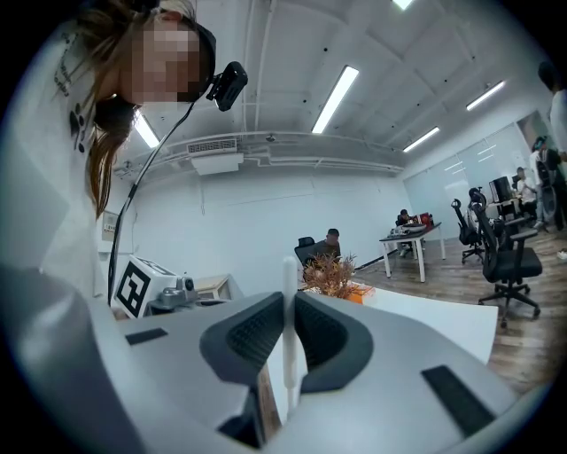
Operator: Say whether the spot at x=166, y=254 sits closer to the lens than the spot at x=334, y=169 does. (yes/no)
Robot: yes
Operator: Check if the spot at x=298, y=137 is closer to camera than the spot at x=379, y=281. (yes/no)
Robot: no
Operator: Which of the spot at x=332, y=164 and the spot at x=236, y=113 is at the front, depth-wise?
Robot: the spot at x=236, y=113
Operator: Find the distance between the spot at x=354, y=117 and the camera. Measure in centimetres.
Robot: 266 cm
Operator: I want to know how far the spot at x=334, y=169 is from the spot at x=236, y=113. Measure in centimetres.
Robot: 281 cm
